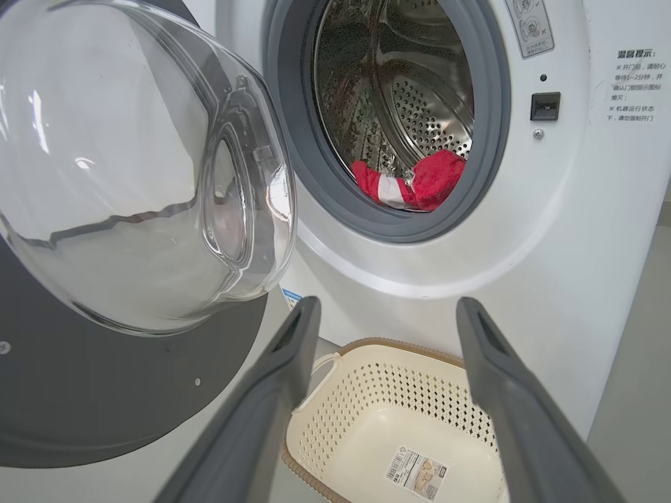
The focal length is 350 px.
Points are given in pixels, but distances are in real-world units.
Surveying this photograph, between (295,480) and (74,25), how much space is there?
1.956ft

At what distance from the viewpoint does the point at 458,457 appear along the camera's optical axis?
48.9 centimetres

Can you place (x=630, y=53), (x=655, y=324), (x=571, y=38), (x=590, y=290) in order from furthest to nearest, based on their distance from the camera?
(x=655, y=324), (x=590, y=290), (x=571, y=38), (x=630, y=53)

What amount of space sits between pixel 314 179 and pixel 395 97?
39.8cm

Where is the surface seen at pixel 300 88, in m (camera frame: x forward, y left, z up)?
(0.533, 0.051, 0.239)

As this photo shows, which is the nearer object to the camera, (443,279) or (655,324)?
(443,279)

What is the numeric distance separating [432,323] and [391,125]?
1.750 ft

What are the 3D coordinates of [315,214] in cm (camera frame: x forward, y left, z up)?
(58.1, 3.3, 6.0)

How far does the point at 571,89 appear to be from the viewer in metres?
0.26

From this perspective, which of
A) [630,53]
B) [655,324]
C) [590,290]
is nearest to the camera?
[630,53]

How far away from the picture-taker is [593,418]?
0.37 metres

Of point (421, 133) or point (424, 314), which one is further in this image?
point (421, 133)

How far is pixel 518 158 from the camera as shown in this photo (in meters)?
0.32

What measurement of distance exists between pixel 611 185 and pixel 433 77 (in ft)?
1.79

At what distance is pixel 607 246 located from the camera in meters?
0.28

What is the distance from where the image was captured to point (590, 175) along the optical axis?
0.864ft

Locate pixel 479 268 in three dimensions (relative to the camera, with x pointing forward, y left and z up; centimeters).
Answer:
(40.1, -17.4, -2.1)

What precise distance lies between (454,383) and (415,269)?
0.19 metres

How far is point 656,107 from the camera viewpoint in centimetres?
21.7

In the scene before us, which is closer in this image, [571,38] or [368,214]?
[571,38]

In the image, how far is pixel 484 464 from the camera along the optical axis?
1.535 ft

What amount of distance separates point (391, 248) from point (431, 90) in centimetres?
42.5

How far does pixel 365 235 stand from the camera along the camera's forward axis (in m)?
0.52
